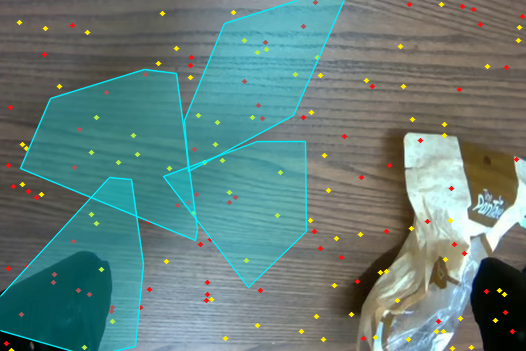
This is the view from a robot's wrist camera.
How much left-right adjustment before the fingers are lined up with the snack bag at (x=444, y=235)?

right by 11.8 cm

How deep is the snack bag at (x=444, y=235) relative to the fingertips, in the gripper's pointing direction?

15.2 cm

